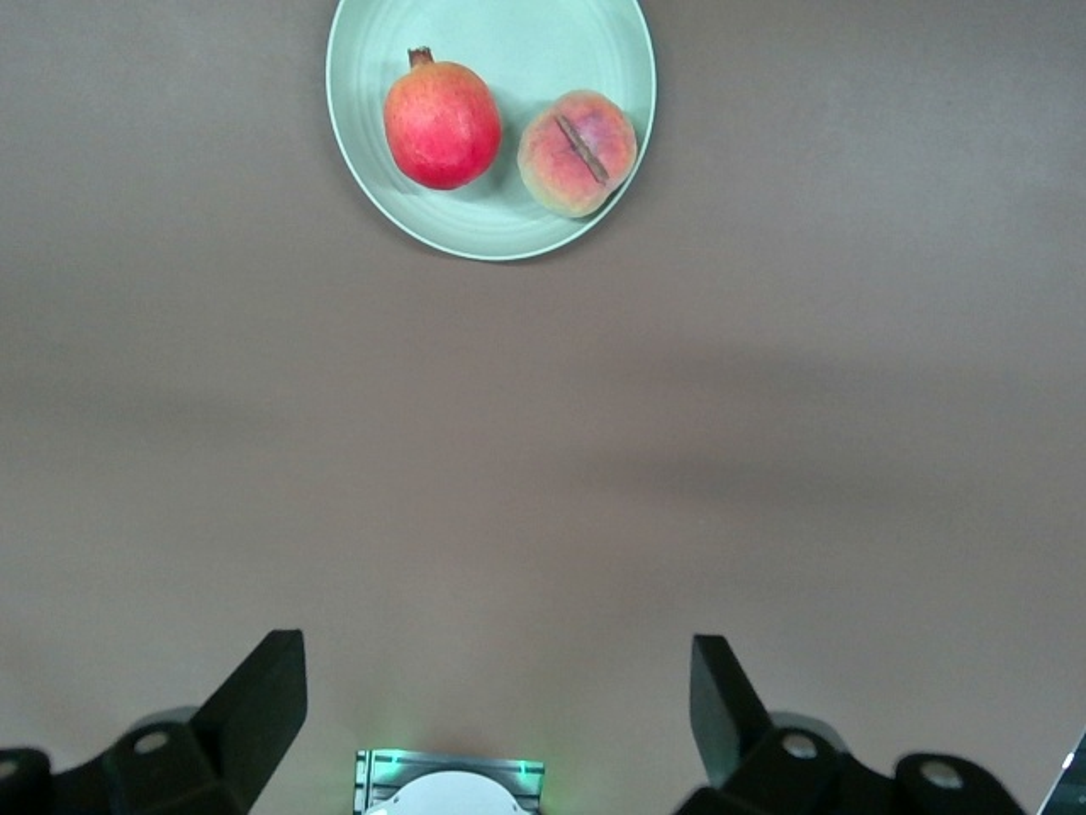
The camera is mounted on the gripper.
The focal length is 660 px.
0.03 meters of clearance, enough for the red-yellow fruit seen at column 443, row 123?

Nope

